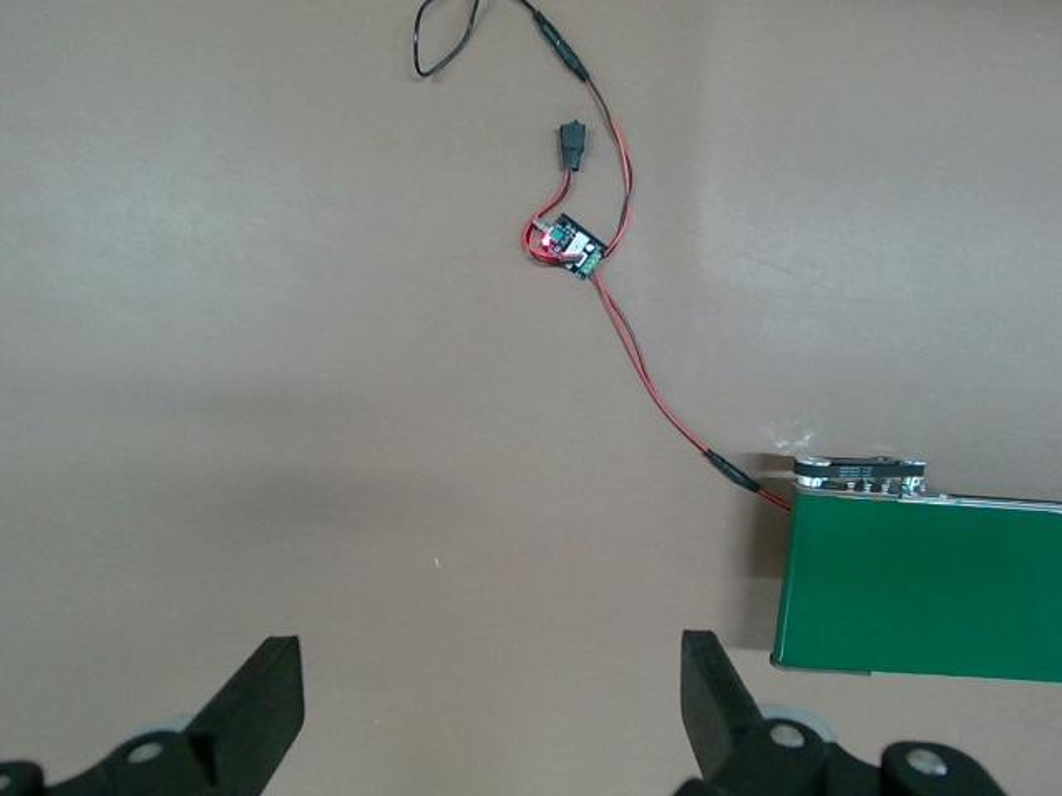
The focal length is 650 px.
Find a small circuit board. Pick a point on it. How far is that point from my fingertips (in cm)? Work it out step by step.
Where the fingertips would meet: at (495, 648), depth ≈ 16.4 cm
Small circuit board: at (566, 239), depth ≈ 54.3 cm
Forward = object depth - fingertip depth = 54.3 - 16.4 = 37.9 cm
Right of the fingertips ≈ 3.6 cm
Down from the fingertips ≈ -20.2 cm
Total distance = √(forward² + right² + down²) = √(37.9² + 3.6² + (-20.2)²) = 43.1 cm
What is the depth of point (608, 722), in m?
0.615
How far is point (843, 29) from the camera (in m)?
0.530
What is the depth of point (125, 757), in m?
0.101
